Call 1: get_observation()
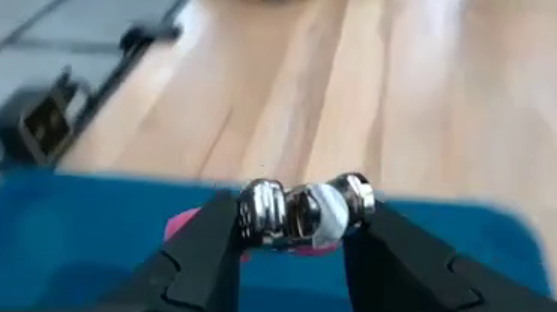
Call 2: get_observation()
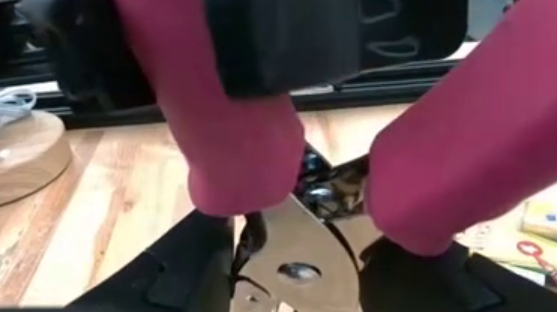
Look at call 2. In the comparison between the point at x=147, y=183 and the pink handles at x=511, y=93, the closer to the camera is the pink handles at x=511, y=93.
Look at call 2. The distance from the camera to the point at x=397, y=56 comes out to 9.8 cm.
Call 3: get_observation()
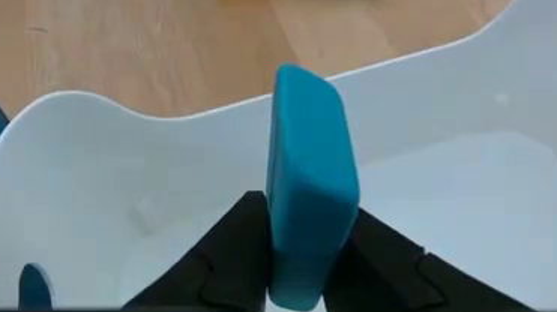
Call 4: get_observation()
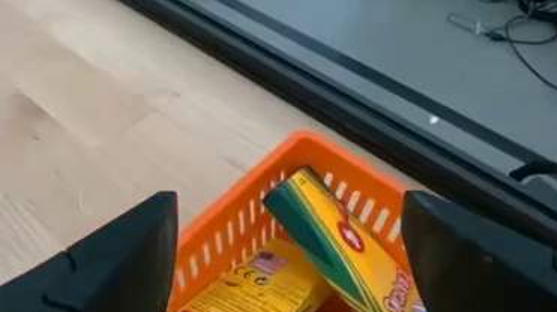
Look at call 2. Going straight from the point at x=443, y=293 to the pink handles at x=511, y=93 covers 2.7 cm.
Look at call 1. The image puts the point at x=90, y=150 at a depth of 36.0 cm.
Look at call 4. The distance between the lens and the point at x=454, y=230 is 8.7 cm.
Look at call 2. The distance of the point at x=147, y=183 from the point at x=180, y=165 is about 3.9 cm.
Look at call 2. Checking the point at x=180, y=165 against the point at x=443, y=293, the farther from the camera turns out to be the point at x=180, y=165.
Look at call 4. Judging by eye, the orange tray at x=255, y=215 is 20.7 cm from the camera.
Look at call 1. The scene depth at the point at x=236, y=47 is 46.2 cm.
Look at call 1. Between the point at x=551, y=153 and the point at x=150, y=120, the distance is 28.8 cm.
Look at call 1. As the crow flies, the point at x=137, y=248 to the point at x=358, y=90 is 21.7 cm.
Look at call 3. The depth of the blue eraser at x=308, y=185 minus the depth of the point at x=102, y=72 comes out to -17.1 cm.
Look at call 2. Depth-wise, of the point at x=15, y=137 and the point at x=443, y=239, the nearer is the point at x=443, y=239.
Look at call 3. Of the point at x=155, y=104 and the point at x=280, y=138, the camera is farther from the point at x=155, y=104.
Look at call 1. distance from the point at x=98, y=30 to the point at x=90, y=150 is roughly 219.1 cm
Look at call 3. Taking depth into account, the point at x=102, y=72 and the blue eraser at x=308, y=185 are 20.1 cm apart.
